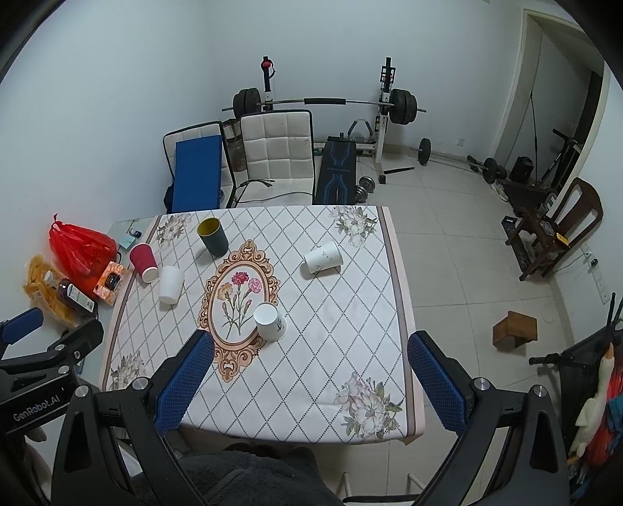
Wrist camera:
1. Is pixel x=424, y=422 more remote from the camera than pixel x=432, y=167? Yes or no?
No
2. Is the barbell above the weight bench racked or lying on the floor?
The barbell above the weight bench is racked.
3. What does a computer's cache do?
A cache keeps recently or often used data close at hand so it can be reached faster.
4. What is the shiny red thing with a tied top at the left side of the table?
A red plastic bag
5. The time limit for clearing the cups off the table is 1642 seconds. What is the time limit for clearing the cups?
The time limit is 1642 seconds.
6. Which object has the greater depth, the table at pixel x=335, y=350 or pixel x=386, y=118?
Pixel x=386, y=118
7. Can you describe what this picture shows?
A robot's or gripper's jaws with blue pads frame a table with a patterned cloth and several cups, in a white-walled room with chairs, a weight bench and barbells.
